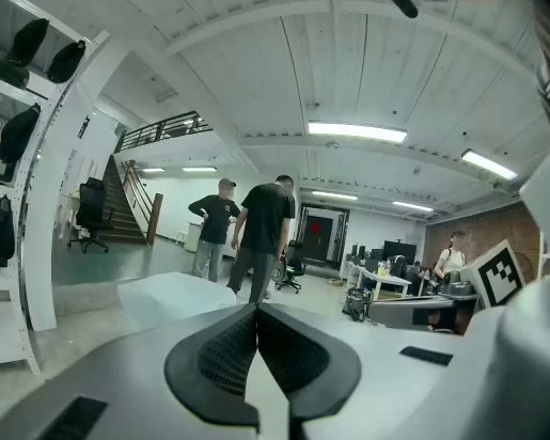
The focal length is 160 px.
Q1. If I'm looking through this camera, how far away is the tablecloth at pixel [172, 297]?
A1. 67 cm

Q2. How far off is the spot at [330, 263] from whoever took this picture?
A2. 557 cm

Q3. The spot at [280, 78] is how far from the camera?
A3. 162 cm

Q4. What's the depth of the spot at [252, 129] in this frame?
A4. 274 cm

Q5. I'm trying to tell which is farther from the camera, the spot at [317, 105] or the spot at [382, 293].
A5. the spot at [382, 293]

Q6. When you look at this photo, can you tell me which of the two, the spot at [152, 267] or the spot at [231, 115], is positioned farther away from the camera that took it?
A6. the spot at [231, 115]

